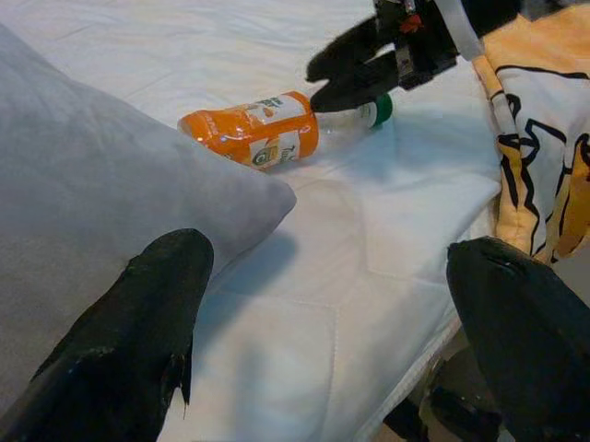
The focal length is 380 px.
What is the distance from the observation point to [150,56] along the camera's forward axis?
411mm

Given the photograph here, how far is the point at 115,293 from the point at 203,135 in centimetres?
21.2

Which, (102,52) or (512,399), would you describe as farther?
(102,52)

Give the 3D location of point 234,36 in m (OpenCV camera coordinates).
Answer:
(-0.072, -0.219, 0.438)

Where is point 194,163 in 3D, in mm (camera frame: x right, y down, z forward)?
(-51, -30, 189)

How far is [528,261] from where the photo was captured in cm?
8.0

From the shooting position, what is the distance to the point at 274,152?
0.290 metres

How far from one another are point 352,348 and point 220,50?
0.348 metres

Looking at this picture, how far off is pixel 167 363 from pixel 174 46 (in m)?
0.432

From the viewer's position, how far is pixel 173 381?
0.254 ft

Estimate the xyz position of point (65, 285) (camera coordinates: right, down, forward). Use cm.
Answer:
(-8.5, 2.3, 13.9)

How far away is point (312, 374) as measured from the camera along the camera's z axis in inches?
9.69

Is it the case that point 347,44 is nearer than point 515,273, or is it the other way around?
point 515,273

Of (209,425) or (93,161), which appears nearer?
(93,161)

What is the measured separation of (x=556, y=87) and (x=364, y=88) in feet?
0.815

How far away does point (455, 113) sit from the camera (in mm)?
379

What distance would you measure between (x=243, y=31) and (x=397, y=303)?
35.8cm

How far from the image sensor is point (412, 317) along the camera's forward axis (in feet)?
0.924

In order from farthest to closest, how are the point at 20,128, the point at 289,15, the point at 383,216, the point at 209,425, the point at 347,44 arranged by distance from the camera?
the point at 289,15
the point at 383,216
the point at 347,44
the point at 209,425
the point at 20,128

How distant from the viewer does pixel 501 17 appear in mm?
210

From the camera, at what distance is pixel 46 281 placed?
0.444 feet

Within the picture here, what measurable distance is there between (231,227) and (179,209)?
1.15 inches

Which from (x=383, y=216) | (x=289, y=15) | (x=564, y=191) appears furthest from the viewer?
(x=289, y=15)
